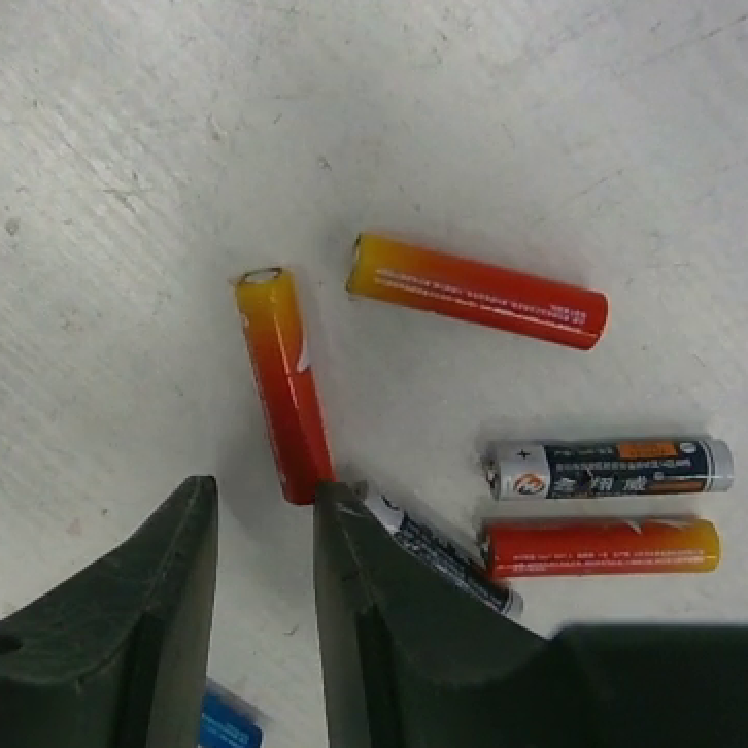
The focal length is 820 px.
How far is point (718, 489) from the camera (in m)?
0.147
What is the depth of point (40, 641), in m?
0.075
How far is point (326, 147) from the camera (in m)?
0.133
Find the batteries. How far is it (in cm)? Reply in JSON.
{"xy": [479, 289], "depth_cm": 13.3}
